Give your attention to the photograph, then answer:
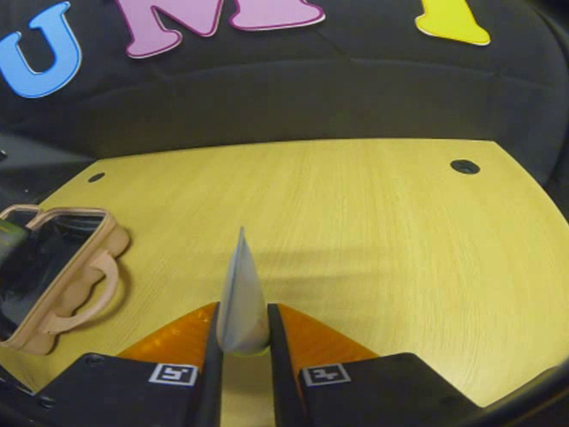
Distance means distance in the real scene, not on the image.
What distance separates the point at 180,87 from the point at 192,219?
0.343 metres

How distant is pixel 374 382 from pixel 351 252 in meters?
0.244

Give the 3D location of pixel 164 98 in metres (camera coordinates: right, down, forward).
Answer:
(-0.259, -0.301, 0.486)

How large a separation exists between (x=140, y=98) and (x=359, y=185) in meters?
0.523

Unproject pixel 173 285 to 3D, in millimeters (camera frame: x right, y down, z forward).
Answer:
(-131, 99, 280)

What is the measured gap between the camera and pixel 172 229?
36.5 cm

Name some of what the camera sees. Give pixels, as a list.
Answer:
- pale grey flattened tube (240, 301)

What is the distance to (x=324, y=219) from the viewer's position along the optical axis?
0.353 metres

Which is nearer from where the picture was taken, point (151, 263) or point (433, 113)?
point (151, 263)

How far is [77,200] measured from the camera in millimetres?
490

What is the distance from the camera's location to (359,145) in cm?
52.3

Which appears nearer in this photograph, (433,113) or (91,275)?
(91,275)

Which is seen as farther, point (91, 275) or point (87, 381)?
point (91, 275)

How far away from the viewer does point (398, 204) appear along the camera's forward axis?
1.188 ft

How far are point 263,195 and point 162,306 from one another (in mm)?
245

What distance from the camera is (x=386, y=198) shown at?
375mm

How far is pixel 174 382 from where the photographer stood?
0.182 feet

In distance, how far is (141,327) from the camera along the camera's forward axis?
22.9 cm
